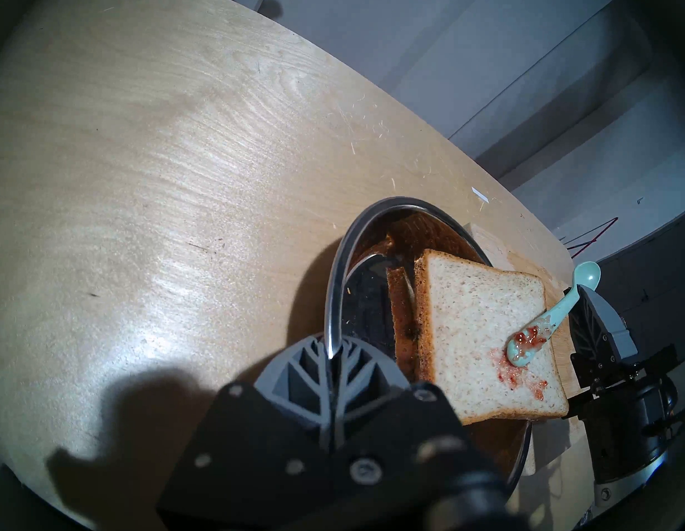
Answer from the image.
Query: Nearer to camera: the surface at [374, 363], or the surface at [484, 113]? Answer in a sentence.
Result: It looks like the surface at [374, 363] is nearer.
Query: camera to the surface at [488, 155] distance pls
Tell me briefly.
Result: Somewhere near 76.2 in.
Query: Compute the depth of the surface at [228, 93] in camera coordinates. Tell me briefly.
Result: 7.5 in from the camera.
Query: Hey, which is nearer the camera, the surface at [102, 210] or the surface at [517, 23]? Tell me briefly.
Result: Closer: the surface at [102, 210]
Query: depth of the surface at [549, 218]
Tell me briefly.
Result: About 90.6 in from the camera.
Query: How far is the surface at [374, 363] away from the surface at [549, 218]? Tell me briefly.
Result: Roughly 116.2 in in a straight line.
